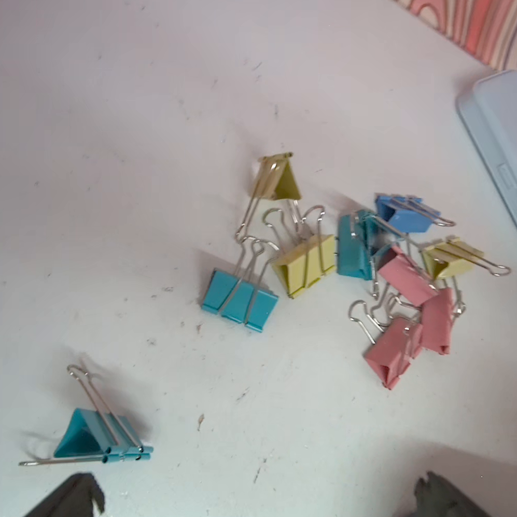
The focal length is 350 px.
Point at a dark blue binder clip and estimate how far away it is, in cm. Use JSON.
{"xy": [402, 210], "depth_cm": 31.7}
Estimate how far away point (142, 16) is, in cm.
29.8
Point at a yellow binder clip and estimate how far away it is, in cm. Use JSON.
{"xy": [301, 266], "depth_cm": 27.9}
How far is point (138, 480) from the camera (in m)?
0.232
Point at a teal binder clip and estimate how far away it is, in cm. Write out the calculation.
Location: (236, 298)
Edges: (231, 320), (264, 240)
Span in pixels = √((264 − 231)² + (320 − 240)²) = 87 px
Physical span ≈ 7.1 cm
Depth = focal length × physical span ÷ span in pixels = 350 × 7.1 ÷ 87 = 28.6 cm
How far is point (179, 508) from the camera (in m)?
0.236
